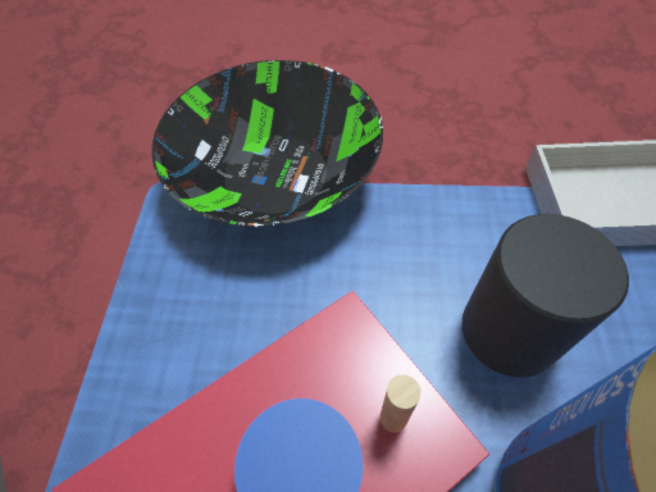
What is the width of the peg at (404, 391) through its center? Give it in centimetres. 1.1
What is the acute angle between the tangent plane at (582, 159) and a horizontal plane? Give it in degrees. 89
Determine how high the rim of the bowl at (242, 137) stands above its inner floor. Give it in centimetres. 3.2
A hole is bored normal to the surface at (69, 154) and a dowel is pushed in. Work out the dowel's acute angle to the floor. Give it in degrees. 90
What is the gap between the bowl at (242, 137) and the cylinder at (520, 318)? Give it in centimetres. 7.0
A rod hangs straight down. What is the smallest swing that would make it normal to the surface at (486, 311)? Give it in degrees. 90
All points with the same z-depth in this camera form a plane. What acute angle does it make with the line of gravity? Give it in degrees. 57
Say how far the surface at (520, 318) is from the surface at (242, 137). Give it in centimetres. 19.5
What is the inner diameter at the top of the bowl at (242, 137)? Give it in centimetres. 12.0
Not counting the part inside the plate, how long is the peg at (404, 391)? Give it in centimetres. 3.9
